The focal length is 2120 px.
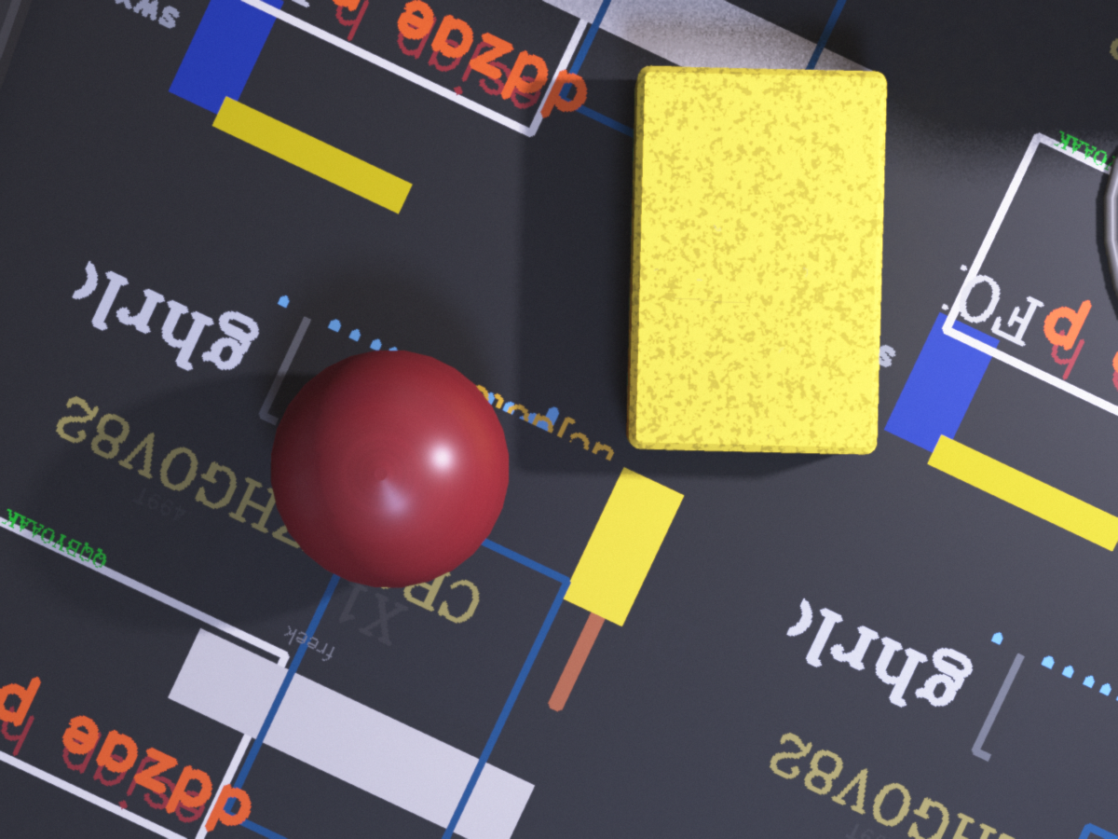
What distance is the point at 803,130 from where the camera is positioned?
595 mm

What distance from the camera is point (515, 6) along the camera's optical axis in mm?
624

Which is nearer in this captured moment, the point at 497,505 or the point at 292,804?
the point at 497,505

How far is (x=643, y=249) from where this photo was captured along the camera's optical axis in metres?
0.595

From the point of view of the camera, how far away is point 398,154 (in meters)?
0.625

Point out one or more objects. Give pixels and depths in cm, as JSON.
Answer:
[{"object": "ball", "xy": [389, 468], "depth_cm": 56.0}]

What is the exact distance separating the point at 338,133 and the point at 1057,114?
0.697 ft

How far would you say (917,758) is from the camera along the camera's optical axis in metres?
0.629

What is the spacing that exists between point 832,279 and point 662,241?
0.160 feet

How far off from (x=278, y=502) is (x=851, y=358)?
6.50 inches

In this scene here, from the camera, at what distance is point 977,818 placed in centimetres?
62.9

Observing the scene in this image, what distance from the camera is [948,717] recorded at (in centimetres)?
62.9

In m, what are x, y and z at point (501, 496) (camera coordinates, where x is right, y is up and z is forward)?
(-0.016, -0.021, 0.586)

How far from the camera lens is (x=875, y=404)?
59.8 centimetres

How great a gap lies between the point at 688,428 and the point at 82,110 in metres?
0.203

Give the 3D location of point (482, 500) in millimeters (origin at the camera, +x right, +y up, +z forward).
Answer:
(-21, -22, 575)

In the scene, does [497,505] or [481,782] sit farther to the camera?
[481,782]
